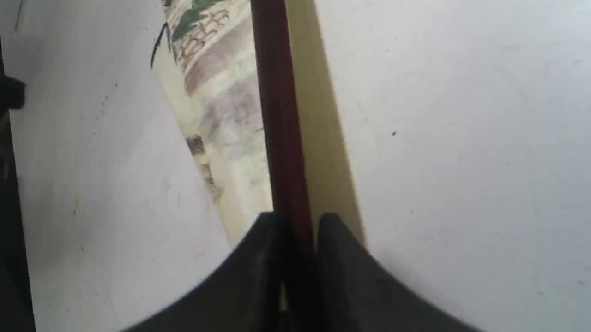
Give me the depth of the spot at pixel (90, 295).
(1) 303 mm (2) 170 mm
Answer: (1)
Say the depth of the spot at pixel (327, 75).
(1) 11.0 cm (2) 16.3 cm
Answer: (2)
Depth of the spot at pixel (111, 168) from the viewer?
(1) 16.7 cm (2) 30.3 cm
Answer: (2)
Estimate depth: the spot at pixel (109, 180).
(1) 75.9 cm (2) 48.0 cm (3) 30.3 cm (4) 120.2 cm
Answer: (3)
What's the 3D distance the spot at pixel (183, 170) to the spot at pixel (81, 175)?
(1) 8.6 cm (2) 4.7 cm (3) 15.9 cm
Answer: (3)
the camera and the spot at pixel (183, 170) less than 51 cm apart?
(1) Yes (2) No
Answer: (1)
